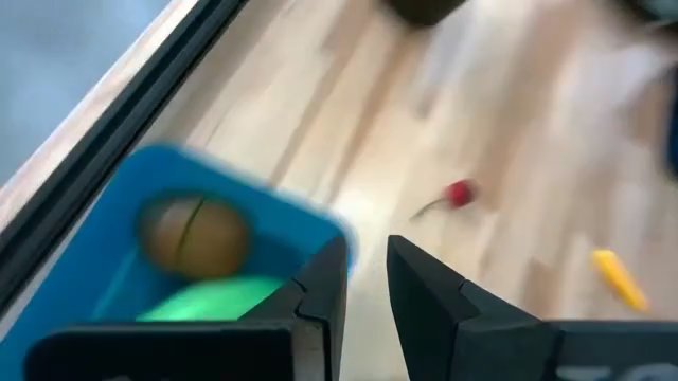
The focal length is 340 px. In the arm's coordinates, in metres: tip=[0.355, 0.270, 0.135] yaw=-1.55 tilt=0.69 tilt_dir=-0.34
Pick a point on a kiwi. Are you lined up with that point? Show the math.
Kiwi: pixel (196, 233)
Where the gripper would land, going straight down: (300, 277)
Error right in the picture ≈ -0.066 m
Error up in the picture ≈ 0.019 m
Picture right, in the arm's axes = (cos(yaw), sin(yaw)) = (cos(-1.55), sin(-1.55)) = (0.021, -1.000)
Picture up, in the arm's axes = (-sin(yaw), cos(yaw)) = (1.000, 0.021)
Move = error right · picture right + error up · picture up = -0.066 · (0.021, -1.000) + 0.019 · (1.000, 0.021) = (0.018, 0.066) m
Target = tip + move = (0.355, 0.270) + (0.018, 0.066) = (0.373, 0.336) m
Length of the move = √(0.018² + 0.066²) = 0.068 m
Lined up (within 0.02 m)? 0.068 ≥ 0.02, so no
